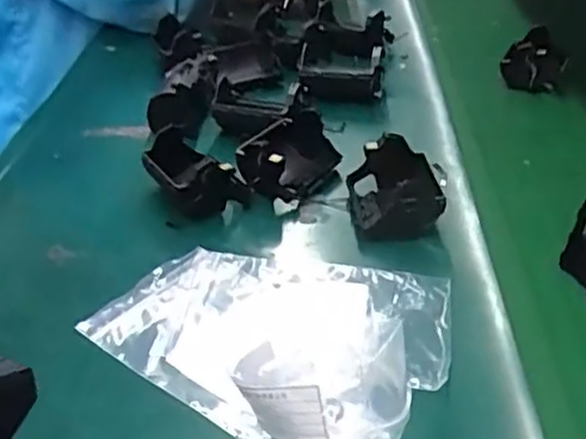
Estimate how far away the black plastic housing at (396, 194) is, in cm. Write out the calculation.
Opposite edges: (394, 133), (394, 241)
True span ≈ 7.0 cm
Span in the image = 241 - 133 = 108 px
Focal length ≈ 690 px
Distance = focal length × true span / span in the image = 690 × 7.0 / 108 = 44.7 cm
